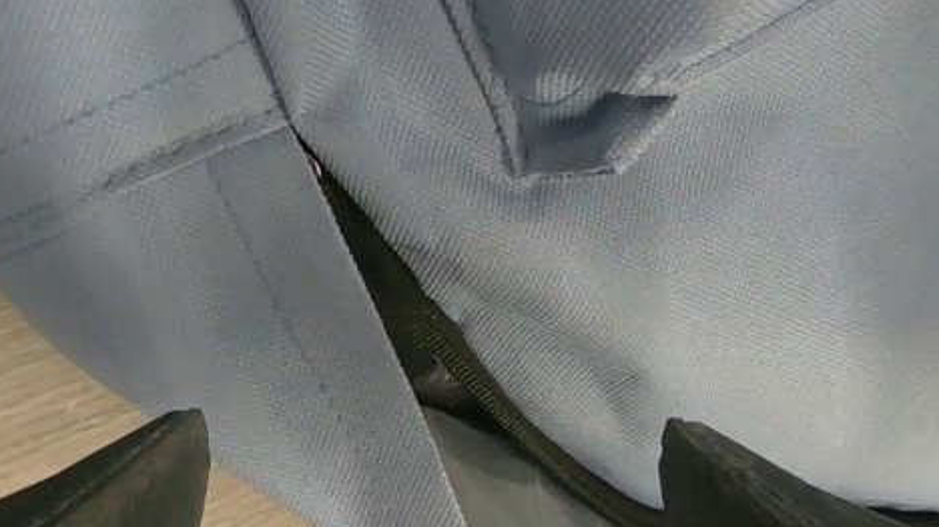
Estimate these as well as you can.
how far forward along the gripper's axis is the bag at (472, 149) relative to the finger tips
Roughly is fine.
39 millimetres
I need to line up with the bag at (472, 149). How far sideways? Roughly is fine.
right by 8 millimetres
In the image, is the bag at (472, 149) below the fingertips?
no
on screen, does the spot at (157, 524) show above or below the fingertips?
below
